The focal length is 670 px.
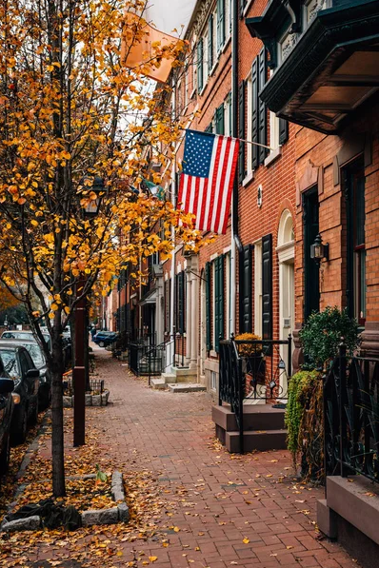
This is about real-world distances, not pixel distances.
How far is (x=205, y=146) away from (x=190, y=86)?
37.6ft

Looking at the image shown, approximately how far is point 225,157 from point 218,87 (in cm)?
599

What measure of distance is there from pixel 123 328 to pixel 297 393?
153 feet

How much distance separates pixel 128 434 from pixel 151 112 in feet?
19.1

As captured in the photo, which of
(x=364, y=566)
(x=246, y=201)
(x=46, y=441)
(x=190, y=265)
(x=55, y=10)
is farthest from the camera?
(x=190, y=265)

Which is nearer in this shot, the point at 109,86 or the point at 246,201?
the point at 109,86

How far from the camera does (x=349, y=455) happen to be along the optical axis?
5.32 m

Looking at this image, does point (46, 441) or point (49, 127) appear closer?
point (49, 127)

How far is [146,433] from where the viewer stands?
37.3 ft

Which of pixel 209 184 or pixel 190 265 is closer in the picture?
pixel 209 184

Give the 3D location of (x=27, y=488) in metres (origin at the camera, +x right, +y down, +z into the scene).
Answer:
(-1.77, 2.23, 7.27)

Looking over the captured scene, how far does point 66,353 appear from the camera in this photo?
24201 mm

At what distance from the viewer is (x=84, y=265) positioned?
632 cm

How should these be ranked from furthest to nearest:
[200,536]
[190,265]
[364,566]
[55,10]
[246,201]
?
[190,265]
[246,201]
[55,10]
[200,536]
[364,566]

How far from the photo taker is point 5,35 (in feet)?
22.7

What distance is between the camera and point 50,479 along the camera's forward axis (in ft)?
25.6

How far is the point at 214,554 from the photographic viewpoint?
210 inches

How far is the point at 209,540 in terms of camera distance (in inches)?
222

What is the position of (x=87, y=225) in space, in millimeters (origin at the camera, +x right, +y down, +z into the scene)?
(-1101, -635, 7176)

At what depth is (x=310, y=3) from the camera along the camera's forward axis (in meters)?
7.38

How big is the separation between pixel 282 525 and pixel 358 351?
2.13 m

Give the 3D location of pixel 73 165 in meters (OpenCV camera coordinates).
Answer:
(-1.53, -1.57, 8.81)

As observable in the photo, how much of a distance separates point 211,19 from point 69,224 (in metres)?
13.6
